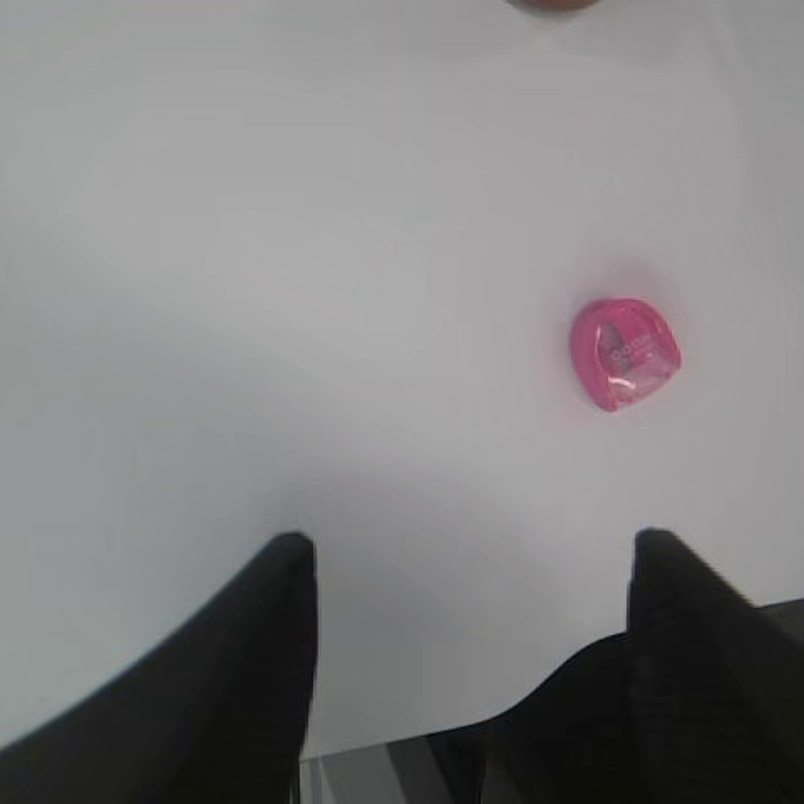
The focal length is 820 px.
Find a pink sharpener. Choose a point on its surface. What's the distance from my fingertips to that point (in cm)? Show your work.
Where the fingertips would meet: at (476, 591), depth ≈ 12.0 cm
Pink sharpener: at (623, 350), depth ≈ 31.1 cm
Ahead = object depth − fingertip depth = 31.1 − 12.0 = 19.1 cm
Right of the fingertips ≈ 5.9 cm
Down from the fingertips ≈ -4.1 cm
Distance = √(ahead² + right² + down²) = √(19.1² + 5.9² + (-4.1)²) = 20.4 cm
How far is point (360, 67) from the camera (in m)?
0.292
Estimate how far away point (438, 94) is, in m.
0.300
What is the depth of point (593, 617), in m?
0.331
